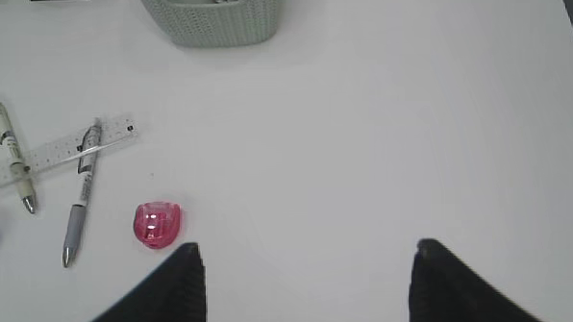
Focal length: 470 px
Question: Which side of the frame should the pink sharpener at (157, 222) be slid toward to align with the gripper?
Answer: Right.

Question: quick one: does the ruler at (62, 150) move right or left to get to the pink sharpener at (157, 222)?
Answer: Right.

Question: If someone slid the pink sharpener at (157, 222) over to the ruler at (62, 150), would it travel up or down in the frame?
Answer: Up.

